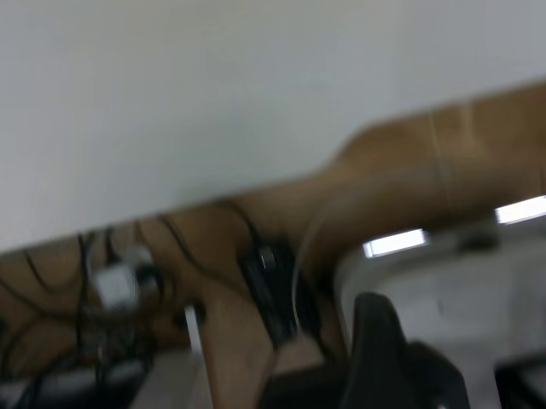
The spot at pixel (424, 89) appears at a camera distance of 40.7 centimetres.
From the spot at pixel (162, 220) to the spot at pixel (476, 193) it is 26.7 centimetres.
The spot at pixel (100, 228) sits 41.0 centimetres from the camera.
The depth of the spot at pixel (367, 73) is 40.4 centimetres.
